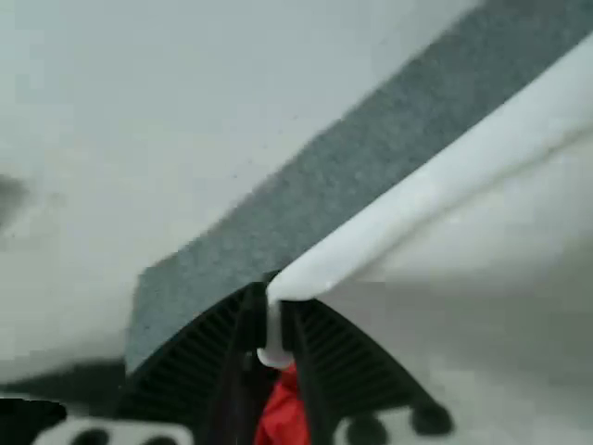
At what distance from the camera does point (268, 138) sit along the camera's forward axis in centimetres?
44.5

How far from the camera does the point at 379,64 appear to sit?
407 mm

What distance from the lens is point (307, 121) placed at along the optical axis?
43.6 centimetres

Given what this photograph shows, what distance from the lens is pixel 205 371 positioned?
93mm

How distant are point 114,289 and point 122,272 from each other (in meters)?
0.028

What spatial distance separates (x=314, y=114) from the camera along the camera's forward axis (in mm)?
432

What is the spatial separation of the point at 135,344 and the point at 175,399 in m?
0.418

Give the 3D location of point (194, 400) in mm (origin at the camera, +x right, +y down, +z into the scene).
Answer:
(-19, 36, 84)

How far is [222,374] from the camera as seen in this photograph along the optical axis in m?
0.092

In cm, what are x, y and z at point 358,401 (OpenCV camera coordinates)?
(1.4, 3.7, 8.5)

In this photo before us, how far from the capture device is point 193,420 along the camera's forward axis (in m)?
0.080

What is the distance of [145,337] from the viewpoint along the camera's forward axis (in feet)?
1.500

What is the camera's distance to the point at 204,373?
3.64 inches

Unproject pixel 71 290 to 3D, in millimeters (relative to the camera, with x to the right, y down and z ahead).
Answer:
(-259, 86, 507)
